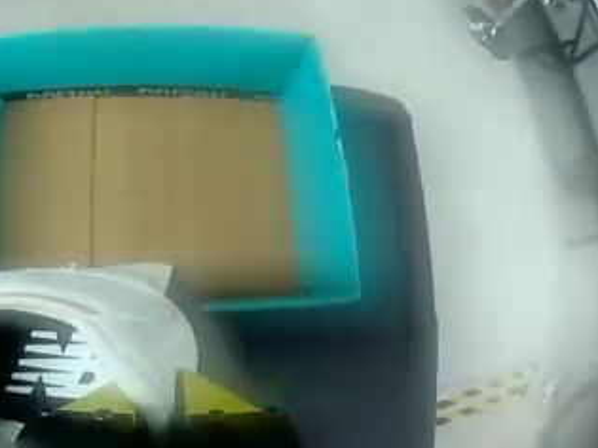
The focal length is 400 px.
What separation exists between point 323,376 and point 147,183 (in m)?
0.338

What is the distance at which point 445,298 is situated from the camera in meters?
1.511

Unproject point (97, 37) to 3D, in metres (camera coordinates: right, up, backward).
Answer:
(-0.194, 0.198, -0.344)

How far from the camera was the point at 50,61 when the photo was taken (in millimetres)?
362

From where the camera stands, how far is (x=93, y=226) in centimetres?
43.0

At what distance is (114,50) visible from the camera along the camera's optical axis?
0.372m

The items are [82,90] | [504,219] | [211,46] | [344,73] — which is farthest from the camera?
[504,219]

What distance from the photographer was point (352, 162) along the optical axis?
57.3 centimetres

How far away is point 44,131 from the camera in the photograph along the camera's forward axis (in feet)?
1.391

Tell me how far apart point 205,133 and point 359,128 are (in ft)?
0.765

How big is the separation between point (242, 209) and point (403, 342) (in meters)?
0.301

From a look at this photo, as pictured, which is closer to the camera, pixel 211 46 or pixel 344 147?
pixel 211 46

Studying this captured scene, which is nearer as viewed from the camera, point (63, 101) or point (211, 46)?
point (211, 46)

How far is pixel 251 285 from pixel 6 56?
39.7 cm

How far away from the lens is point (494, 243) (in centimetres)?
166.6

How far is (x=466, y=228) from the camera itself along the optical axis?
5.289ft

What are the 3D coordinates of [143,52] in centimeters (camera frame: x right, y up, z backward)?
(-16.0, 19.2, -38.8)

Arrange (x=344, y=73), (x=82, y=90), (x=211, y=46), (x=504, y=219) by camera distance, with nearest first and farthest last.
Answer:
(x=211, y=46)
(x=82, y=90)
(x=344, y=73)
(x=504, y=219)

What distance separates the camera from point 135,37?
1.179 feet

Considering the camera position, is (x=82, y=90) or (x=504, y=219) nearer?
(x=82, y=90)

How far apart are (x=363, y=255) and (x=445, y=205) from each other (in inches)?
46.00

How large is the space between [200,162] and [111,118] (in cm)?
13.0

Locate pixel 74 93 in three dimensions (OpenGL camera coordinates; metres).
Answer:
(-0.280, 0.174, -0.441)
